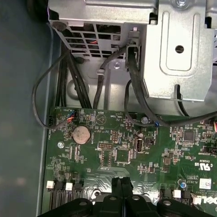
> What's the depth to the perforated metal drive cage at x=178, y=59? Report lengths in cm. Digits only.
13
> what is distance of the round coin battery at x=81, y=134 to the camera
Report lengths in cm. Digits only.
20
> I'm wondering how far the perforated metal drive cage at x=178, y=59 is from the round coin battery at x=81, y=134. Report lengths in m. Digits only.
0.13
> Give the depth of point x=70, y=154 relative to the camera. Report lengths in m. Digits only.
0.21
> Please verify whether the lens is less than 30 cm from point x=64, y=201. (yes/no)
Yes
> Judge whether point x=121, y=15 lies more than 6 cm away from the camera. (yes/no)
Yes
